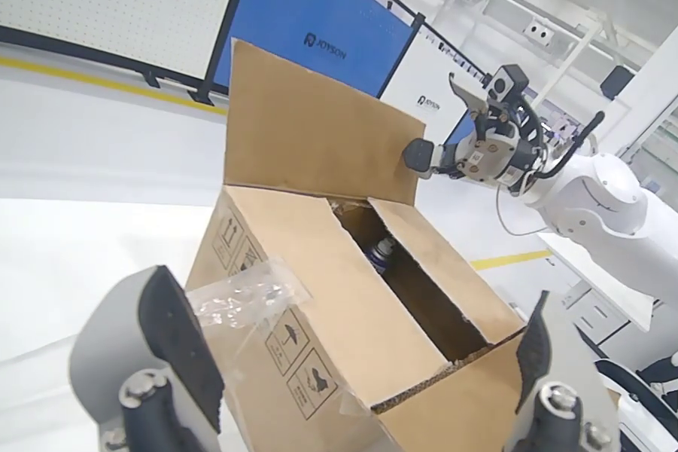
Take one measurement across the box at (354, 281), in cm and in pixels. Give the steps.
Actual size ≈ 36.5 cm
Edges: (199, 252), (514, 312)
Size in the image = √((514 − 199)² + (312 − 252)²) = 321 px
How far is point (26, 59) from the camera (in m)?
1.65
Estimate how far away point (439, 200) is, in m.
3.65
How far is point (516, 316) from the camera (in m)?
0.44
